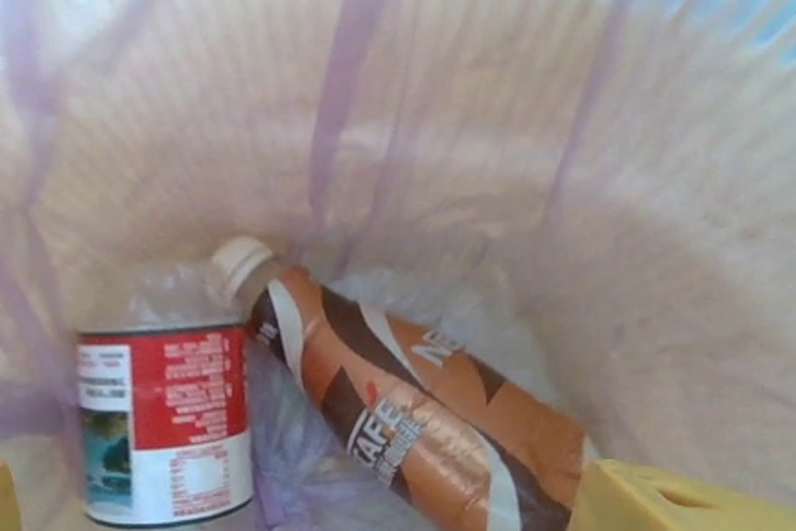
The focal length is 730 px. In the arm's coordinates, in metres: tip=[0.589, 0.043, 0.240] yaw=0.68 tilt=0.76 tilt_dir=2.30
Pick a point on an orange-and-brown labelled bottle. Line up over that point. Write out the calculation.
Orange-and-brown labelled bottle: at (481, 456)
Where the gripper would land: (323, 462)
Error right in the picture ≈ 0.055 m
Error up in the picture ≈ 0.002 m
Picture right, in the arm's axes = (cos(yaw), sin(yaw)) = (cos(0.68), sin(0.68)) = (0.778, 0.629)
Picture up, in the arm's axes = (-sin(yaw), cos(yaw)) = (-0.629, 0.778)
Move = error right * picture right + error up * picture up = 0.055 * (0.778, 0.629) + 0.002 * (-0.629, 0.778) = (0.042, 0.036) m
Target = tip + move = (0.589, 0.043) + (0.042, 0.036) = (0.631, 0.079) m
Length of the move = sqrt(0.042^2 + 0.036^2) = 0.055 m
Lined up before the move (within 0.02 m)? 0.055 >= 0.02, so no
